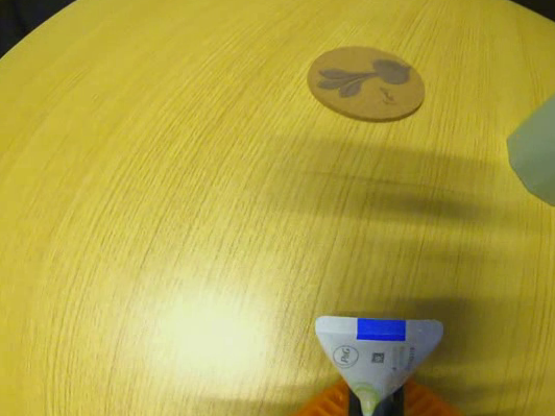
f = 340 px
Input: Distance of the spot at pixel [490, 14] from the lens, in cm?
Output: 29.4 centimeters
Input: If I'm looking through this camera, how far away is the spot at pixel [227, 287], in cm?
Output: 16.2 centimeters
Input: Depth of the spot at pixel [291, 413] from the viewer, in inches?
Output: 5.2 inches
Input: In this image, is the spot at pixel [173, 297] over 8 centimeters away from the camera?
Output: yes
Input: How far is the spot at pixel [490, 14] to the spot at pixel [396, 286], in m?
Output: 0.408 meters
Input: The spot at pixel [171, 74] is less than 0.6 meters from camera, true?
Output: yes
